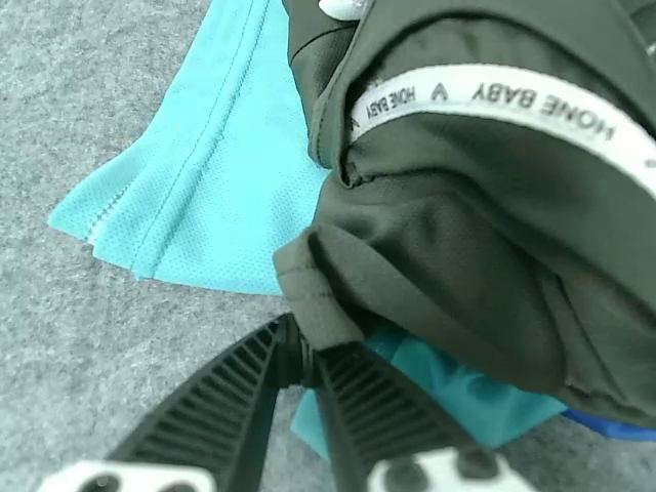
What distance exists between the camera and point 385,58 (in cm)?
11.3

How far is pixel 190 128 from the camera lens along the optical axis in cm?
18.1

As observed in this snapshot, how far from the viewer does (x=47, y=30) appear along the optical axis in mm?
208

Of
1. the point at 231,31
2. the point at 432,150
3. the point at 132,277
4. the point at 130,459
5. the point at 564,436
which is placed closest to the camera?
the point at 130,459

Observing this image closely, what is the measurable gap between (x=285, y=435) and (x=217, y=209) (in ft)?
0.26

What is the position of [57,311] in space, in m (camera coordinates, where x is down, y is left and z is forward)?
(0.023, 0.095, 0.164)

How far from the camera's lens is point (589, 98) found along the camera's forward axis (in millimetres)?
82

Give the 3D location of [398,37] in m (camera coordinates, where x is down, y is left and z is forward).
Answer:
(-0.049, -0.017, 0.108)

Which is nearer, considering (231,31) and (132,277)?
(132,277)

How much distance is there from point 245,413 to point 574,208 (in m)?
0.08

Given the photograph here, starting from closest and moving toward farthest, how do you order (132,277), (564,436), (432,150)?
(432,150)
(564,436)
(132,277)

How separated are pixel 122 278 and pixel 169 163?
45 mm

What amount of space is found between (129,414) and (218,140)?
0.10m

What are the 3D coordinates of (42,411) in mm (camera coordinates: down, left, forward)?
(55, 95, 155)

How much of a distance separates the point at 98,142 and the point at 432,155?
14.0 cm

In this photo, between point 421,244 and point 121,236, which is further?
point 121,236

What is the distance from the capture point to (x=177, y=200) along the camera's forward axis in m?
0.16

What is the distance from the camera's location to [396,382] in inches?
3.95

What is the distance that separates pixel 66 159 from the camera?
184mm

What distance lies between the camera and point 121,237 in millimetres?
152

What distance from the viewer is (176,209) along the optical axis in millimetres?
160

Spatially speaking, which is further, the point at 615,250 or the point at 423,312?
the point at 423,312
